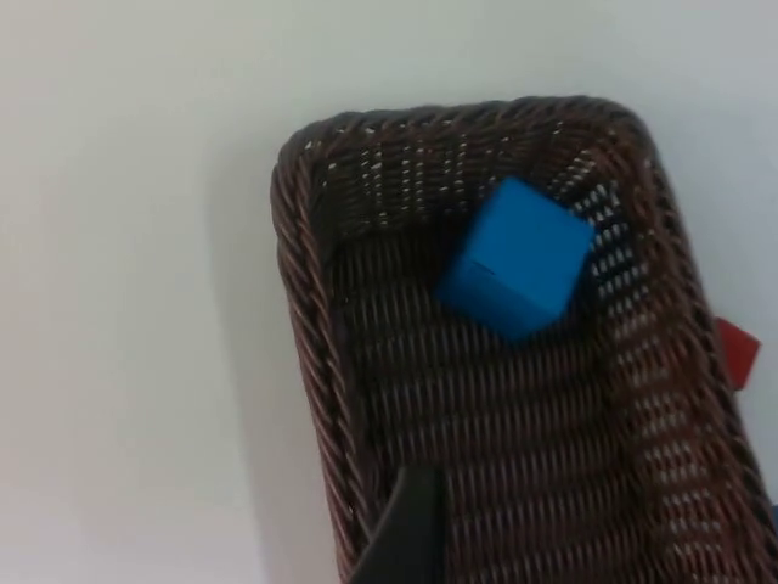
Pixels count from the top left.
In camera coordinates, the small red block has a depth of forty centimetres.
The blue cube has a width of five centimetres.
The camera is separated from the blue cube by thirty-three centimetres.
